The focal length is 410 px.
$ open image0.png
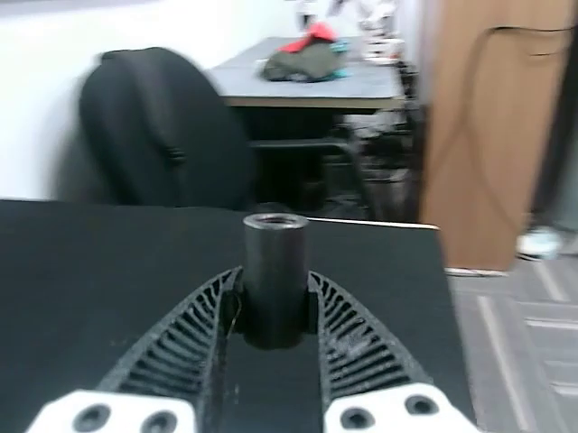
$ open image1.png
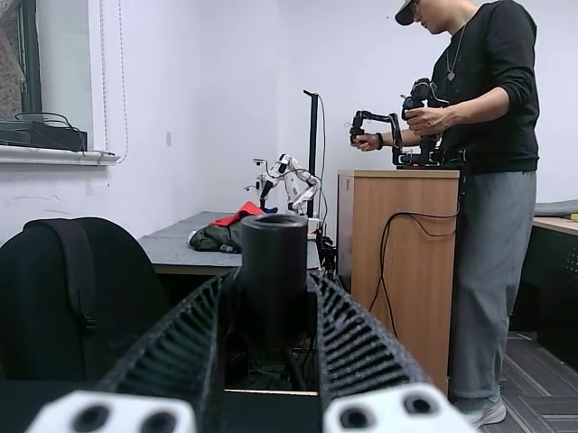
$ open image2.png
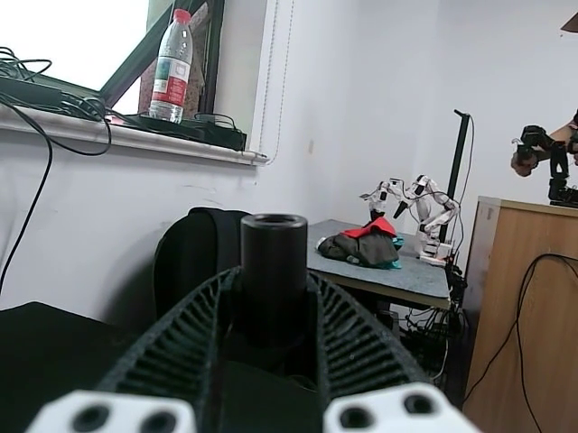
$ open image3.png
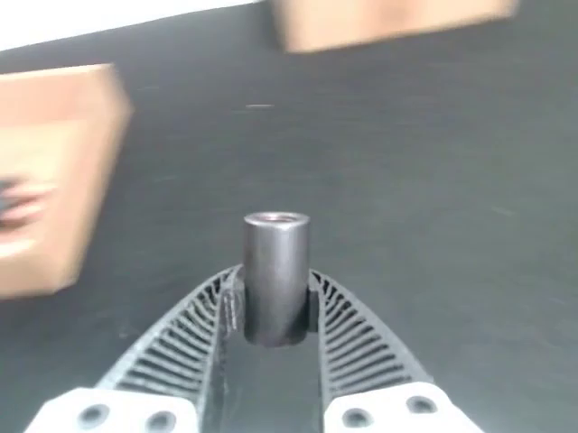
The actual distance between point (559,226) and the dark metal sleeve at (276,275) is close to 19 centimetres.
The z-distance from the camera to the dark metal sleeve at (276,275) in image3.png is 12 centimetres.
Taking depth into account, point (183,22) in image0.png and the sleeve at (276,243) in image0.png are 114 centimetres apart.
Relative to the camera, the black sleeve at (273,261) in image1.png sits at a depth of 12 centimetres.
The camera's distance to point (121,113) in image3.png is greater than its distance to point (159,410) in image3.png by 26 centimetres.
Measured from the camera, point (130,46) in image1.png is 126 centimetres away.
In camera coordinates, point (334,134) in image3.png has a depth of 30 centimetres.
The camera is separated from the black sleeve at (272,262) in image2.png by 12 centimetres.
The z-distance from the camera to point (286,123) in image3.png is 31 centimetres.
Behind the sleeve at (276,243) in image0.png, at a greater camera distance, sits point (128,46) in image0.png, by 77 centimetres.
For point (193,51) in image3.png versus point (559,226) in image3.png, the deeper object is point (193,51) in image3.png.
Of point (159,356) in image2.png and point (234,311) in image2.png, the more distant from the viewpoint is point (234,311) in image2.png.
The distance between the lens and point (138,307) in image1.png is 86 centimetres.
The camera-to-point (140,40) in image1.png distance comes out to 133 centimetres.
